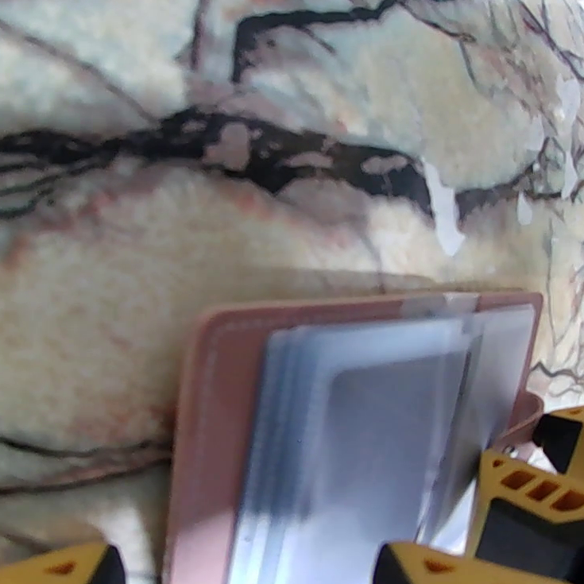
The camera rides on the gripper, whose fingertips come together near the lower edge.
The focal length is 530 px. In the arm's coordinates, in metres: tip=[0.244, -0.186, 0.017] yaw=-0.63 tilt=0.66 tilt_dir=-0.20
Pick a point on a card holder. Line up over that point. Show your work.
Card holder: at (201, 408)
Going straight down, the gripper lands at: (206, 535)
Gap right in the image ≈ -0.001 m
Gap up in the image ≈ 0.028 m
Image right, in the arm's axes = (cos(yaw), sin(yaw)) = (cos(-0.63), sin(-0.63)) = (0.808, -0.589)
Image up, in the arm's axes = (-sin(yaw), cos(yaw)) = (0.589, 0.808)
Move = gap right × image right + gap up × image up = -0.001 × (0.808, -0.589) + 0.028 × (0.589, 0.808) = (0.016, 0.023) m
Goal = tip + move = (0.244, -0.186) + (0.016, 0.023) = (0.260, -0.163) m
Distance to move = √(0.016² + 0.023²) = 0.028 m
Lined up already (within 0.02 m)? 0.028 ≥ 0.02, so no
